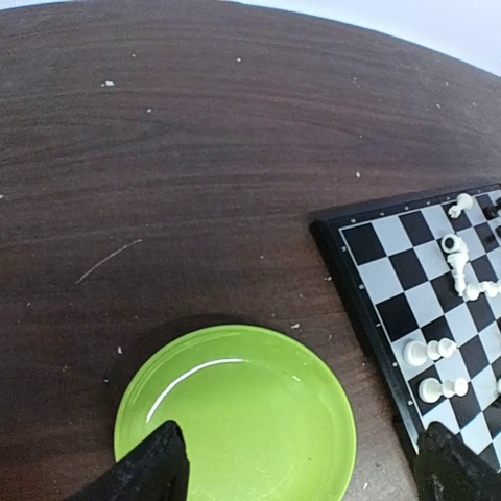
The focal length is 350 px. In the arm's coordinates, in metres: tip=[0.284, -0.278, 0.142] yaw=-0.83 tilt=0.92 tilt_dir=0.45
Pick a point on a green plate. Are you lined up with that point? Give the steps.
Green plate: pixel (261, 409)
Spot straight below the gripper: (230, 425)
Offset right in the image ≈ 0.020 m
Offset up in the image ≈ 0.012 m
Image right, in the arm's axes = (cos(yaw), sin(yaw)) = (cos(-0.83), sin(-0.83)) = (0.675, -0.738)
Image up, in the arm's axes = (-sin(yaw), cos(yaw)) = (0.738, 0.675)
Move = offset right * image right + offset up * image up = 0.020 * (0.675, -0.738) + 0.012 * (0.738, 0.675) = (0.022, -0.007) m
Goal = tip + move = (0.284, -0.278) + (0.022, -0.007) = (0.306, -0.285) m
Distance to move = sqrt(0.022^2 + (-0.007)^2) = 0.023 m
Lined up (within 0.02 m)? 0.023 >= 0.02, so no
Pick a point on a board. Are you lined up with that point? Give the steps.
Board: pixel (384, 256)
Spot straight below the gripper: (230, 425)
Offset right in the image ≈ 0.112 m
Offset up in the image ≈ 0.130 m
Image right, in the arm's axes = (cos(yaw), sin(yaw)) = (cos(-0.83), sin(-0.83)) = (0.675, -0.738)
Image up, in the arm's axes = (-sin(yaw), cos(yaw)) = (0.738, 0.675)
Move = offset right * image right + offset up * image up = 0.112 * (0.675, -0.738) + 0.130 * (0.738, 0.675) = (0.172, 0.005) m
Goal = tip + move = (0.284, -0.278) + (0.172, 0.005) = (0.456, -0.273) m
Distance to move = sqrt(0.172^2 + 0.005^2) = 0.172 m
Lined up (within 0.02 m)? 0.172 >= 0.02, so no
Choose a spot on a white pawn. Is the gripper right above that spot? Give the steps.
White pawn: pixel (464, 200)
Spot straight below the gripper: (230, 425)
Offset right in the image ≈ 0.210 m
Offset up in the image ≈ 0.203 m
Image right, in the arm's axes = (cos(yaw), sin(yaw)) = (cos(-0.83), sin(-0.83)) = (0.675, -0.738)
Image up, in the arm's axes = (-sin(yaw), cos(yaw)) = (0.738, 0.675)
Move = offset right * image right + offset up * image up = 0.210 * (0.675, -0.738) + 0.203 * (0.738, 0.675) = (0.292, -0.018) m
Goal = tip + move = (0.284, -0.278) + (0.292, -0.018) = (0.576, -0.296) m
Distance to move = sqrt(0.292^2 + (-0.018)^2) = 0.293 m
Lined up (within 0.02 m)? 0.293 >= 0.02, so no
